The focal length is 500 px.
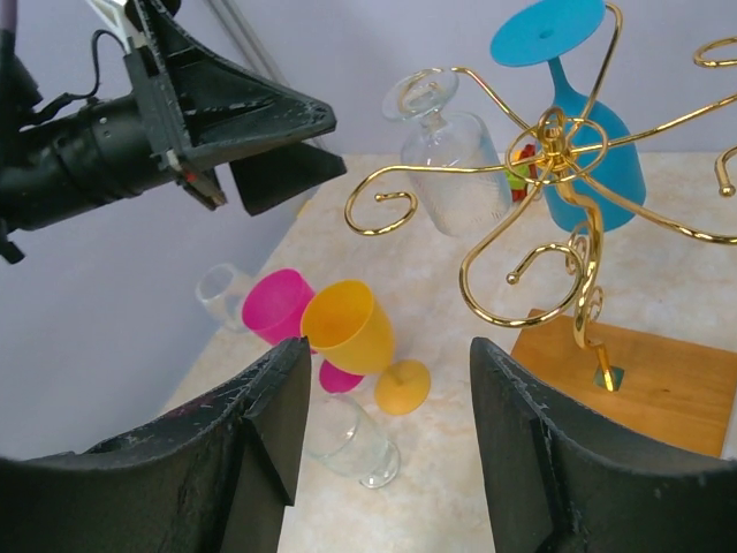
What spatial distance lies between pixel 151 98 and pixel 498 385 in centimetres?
24.4

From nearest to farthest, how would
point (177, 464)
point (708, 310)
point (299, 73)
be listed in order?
point (177, 464)
point (708, 310)
point (299, 73)

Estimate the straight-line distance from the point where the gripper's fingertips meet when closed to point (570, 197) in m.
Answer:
0.22

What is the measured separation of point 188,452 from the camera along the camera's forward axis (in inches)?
2.75

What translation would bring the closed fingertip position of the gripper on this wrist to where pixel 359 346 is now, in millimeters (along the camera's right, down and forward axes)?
(-13, 46, 339)

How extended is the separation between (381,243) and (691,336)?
1.487 feet

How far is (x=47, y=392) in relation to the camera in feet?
2.38

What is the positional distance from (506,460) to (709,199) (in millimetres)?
626

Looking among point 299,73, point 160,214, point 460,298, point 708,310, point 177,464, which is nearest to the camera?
point 177,464

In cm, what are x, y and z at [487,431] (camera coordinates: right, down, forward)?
(2.9, 3.7, 11.8)

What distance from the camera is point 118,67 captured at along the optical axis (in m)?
0.73

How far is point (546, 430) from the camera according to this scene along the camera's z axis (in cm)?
7.9

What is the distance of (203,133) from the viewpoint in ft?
0.90

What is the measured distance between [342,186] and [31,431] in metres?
0.62

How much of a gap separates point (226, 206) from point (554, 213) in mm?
632

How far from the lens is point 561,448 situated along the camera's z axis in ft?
0.23

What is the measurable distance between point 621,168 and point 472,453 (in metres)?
0.32

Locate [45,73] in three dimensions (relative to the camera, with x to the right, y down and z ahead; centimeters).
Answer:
(-41.6, -26.3, 66.7)

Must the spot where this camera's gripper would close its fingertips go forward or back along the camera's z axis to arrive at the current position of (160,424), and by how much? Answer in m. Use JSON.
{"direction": "back", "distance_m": 0.062}

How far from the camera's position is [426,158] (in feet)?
1.16

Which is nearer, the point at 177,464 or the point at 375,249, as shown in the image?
the point at 177,464

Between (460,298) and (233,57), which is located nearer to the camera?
(460,298)

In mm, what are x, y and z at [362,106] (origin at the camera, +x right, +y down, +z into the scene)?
(-10, -299, 880)

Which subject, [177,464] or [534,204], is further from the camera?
[534,204]

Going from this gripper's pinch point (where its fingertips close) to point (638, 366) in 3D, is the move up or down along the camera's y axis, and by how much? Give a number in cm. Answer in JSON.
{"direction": "down", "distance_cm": 6.8}

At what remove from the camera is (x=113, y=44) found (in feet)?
2.37

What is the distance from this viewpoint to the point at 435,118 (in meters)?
0.34
